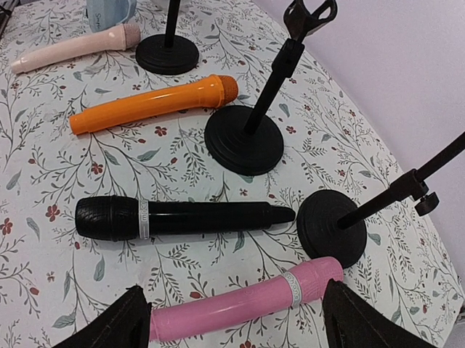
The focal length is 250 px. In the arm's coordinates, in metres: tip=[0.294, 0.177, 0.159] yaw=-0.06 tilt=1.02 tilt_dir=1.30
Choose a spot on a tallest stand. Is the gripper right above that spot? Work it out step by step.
Tallest stand: pixel (244, 141)
Where the gripper would land: (192, 303)
Gap right in the picture ≈ 0.058 m
Gap up in the picture ≈ 0.193 m
Picture right, in the arm's axes = (cos(yaw), sin(yaw)) = (cos(-0.06), sin(-0.06)) = (0.998, -0.060)
Picture up, in the arm's axes = (-sin(yaw), cos(yaw)) = (0.060, 0.998)
Move = gap right × picture right + gap up × picture up = 0.058 × (0.998, -0.060) + 0.193 × (0.060, 0.998) = (0.069, 0.189) m
Target = tip + move = (0.294, 0.177) + (0.069, 0.189) = (0.363, 0.366) m
Distance to move = √(0.069² + 0.189²) = 0.201 m
Lined up (within 0.02 m)? 0.201 ≥ 0.02, so no
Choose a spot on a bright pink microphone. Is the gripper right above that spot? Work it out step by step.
Bright pink microphone: pixel (302, 284)
Where the gripper would land: (192, 303)
Gap right in the picture ≈ 0.104 m
Gap up in the picture ≈ 0.014 m
Picture right, in the arm's axes = (cos(yaw), sin(yaw)) = (cos(-0.06), sin(-0.06)) = (0.998, -0.060)
Picture up, in the arm's axes = (-sin(yaw), cos(yaw)) = (0.060, 0.998)
Move = gap right × picture right + gap up × picture up = 0.104 × (0.998, -0.060) + 0.014 × (0.060, 0.998) = (0.105, 0.008) m
Target = tip + move = (0.294, 0.177) + (0.105, 0.008) = (0.399, 0.185) m
Distance to move = √(0.105² + 0.008²) = 0.105 m
Lined up (within 0.02 m)? 0.105 ≥ 0.02, so no
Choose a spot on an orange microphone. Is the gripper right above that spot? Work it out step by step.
Orange microphone: pixel (215, 90)
Where the gripper would land: (192, 303)
Gap right in the picture ≈ 0.013 m
Gap up in the picture ≈ 0.256 m
Picture right, in the arm's axes = (cos(yaw), sin(yaw)) = (cos(-0.06), sin(-0.06)) = (0.998, -0.060)
Picture up, in the arm's axes = (-sin(yaw), cos(yaw)) = (0.060, 0.998)
Move = gap right × picture right + gap up × picture up = 0.013 × (0.998, -0.060) + 0.256 × (0.060, 0.998) = (0.028, 0.255) m
Target = tip + move = (0.294, 0.177) + (0.028, 0.255) = (0.322, 0.432) m
Distance to move = √(0.028² + 0.255²) = 0.257 m
Lined up (within 0.02 m)? 0.257 ≥ 0.02, so no
